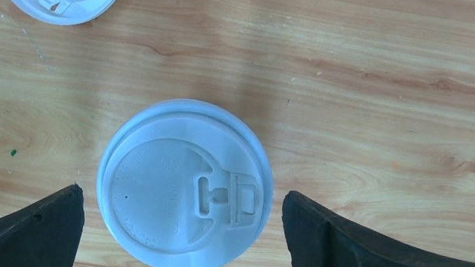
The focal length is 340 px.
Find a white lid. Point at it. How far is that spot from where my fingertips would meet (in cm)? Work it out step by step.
Where the fingertips would meet: pixel (182, 194), depth ~ 14.9 cm
White lid: pixel (183, 178), depth ~ 16.3 cm
Ahead = object depth - fingertip depth = 16.3 - 14.9 = 1.4 cm
Right of the fingertips ~ 0.0 cm
Down from the fingertips ~ -0.6 cm
Straight-line distance = sqrt(ahead**2 + right**2 + down**2) = sqrt(1.4**2 + 0.0**2 + (-0.6)**2) = 1.5 cm
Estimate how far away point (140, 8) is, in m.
0.245
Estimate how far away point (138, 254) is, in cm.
17.3
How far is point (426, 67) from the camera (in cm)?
24.3
